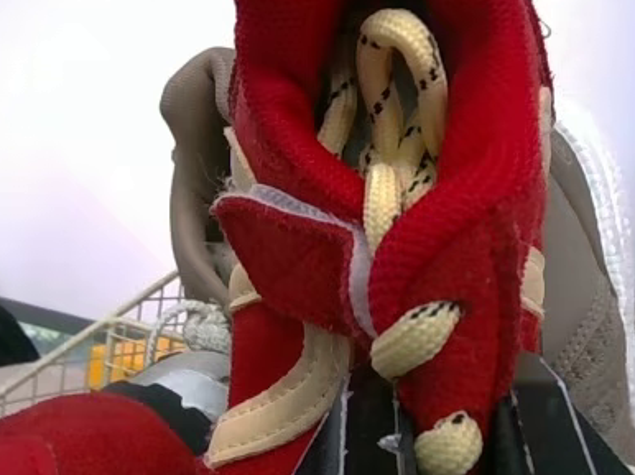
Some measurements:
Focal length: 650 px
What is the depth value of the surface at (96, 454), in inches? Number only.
4.6

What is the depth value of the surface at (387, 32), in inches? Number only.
3.2

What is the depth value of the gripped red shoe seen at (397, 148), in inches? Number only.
3.3

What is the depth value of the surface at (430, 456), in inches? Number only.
2.6

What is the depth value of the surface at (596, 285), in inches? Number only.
7.2

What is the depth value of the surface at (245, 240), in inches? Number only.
3.7

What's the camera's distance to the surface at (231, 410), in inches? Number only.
4.3

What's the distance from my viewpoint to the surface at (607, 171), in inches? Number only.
7.8

